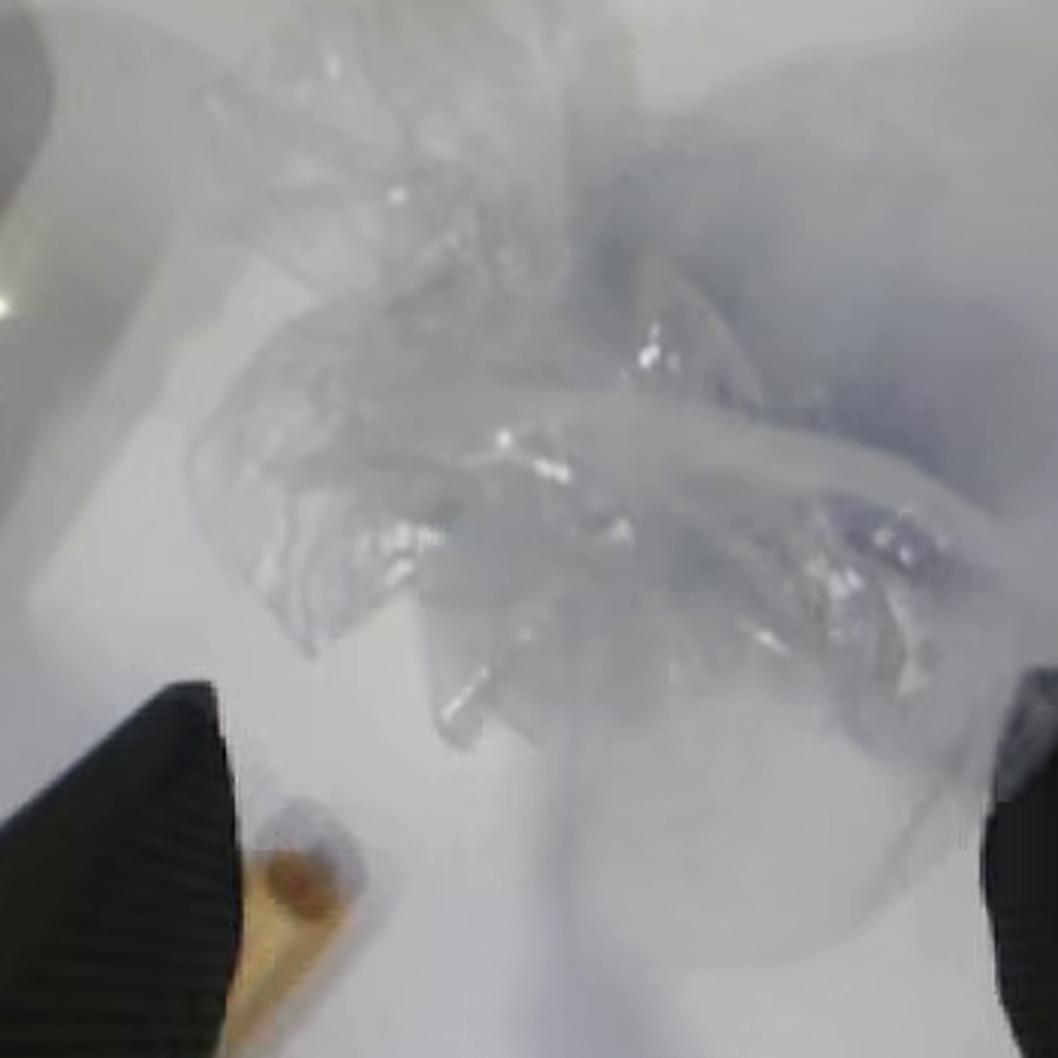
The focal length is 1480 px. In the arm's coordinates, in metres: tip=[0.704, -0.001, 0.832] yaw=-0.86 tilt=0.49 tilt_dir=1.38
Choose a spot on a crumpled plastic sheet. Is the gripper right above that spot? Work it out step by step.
Crumpled plastic sheet: at (553, 525)
Where the gripper would land: (699, 635)
Error right in the image ≈ -0.016 m
Error up in the image ≈ 0.011 m
Image right, in the arm's axes = (cos(yaw), sin(yaw)) = (cos(-0.86), sin(-0.86)) = (0.652, -0.758)
Image up, in the arm's axes = (-sin(yaw), cos(yaw)) = (0.758, 0.652)
Move = error right × image right + error up × image up = -0.016 × (0.652, -0.758) + 0.011 × (0.758, 0.652) = (-0.002, 0.019) m
Goal = tip + move = (0.704, -0.001) + (-0.002, 0.019) = (0.702, 0.018) m
Distance to move = √((-0.002)² + 0.019²) = 0.019 m
Lined up (within 0.02 m)? 0.019 < 0.02, so yes
